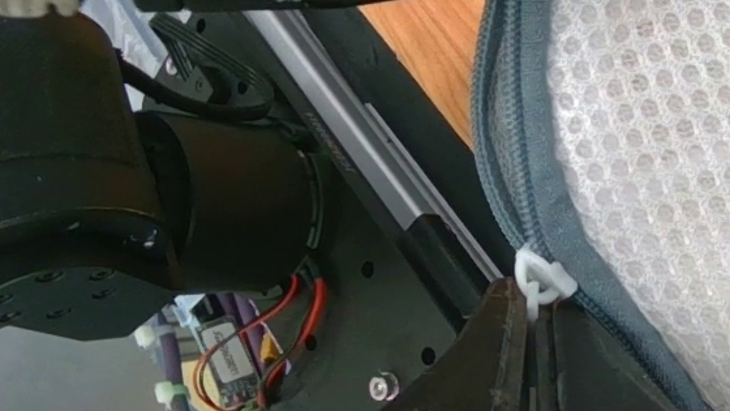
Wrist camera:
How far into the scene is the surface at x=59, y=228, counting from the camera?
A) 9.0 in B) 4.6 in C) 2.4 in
A) 9.0 in
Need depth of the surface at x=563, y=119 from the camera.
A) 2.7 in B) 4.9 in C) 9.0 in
B) 4.9 in
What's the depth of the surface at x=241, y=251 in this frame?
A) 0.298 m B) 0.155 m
A) 0.298 m
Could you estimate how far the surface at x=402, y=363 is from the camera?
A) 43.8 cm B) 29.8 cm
B) 29.8 cm
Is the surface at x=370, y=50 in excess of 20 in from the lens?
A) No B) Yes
A) No
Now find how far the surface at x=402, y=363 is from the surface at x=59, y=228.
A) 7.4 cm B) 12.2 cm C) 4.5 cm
B) 12.2 cm
